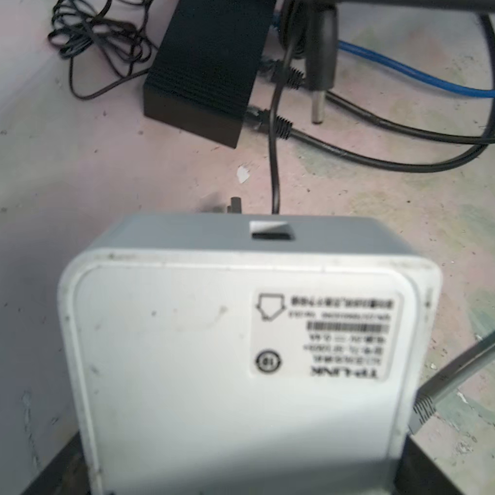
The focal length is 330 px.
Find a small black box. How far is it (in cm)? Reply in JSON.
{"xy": [205, 66], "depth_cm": 21.5}
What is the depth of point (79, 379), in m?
0.064
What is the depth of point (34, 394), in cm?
16.9
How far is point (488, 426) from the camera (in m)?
0.213
